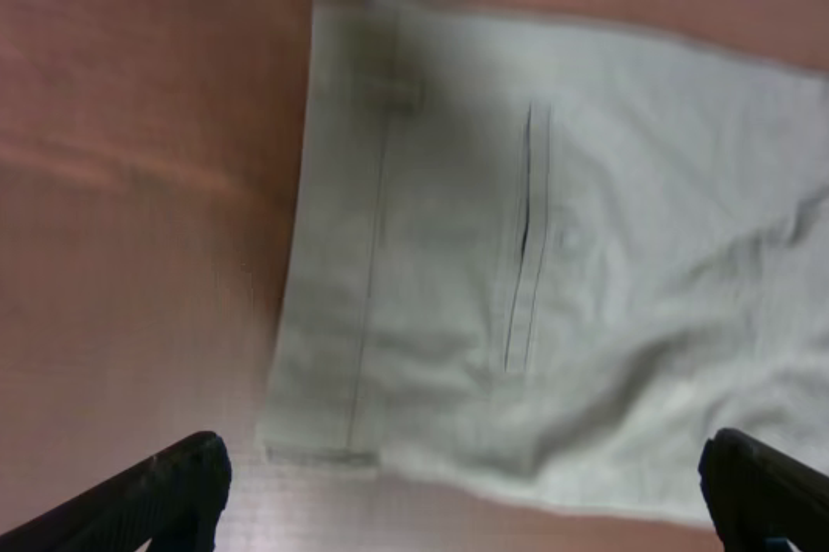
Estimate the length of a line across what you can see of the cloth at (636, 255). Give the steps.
Physical size ~ 27.6 cm
Edge pixels: (602, 513), (666, 38)
Apparent size = sqrt((666 - 602)**2 + (513 - 38)**2) = 479 px
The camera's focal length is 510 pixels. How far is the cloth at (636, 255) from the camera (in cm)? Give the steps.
Depth = focal length * physical size / apparent size = 510 * 27.6 / 479 = 29.4 cm
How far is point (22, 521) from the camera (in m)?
0.20
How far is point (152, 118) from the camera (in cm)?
22.1
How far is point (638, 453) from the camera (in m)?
0.28
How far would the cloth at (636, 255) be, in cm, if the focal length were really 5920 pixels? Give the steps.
Depth = focal length * physical size / apparent size = 5920 * 27.6 / 479 = 341.1 cm
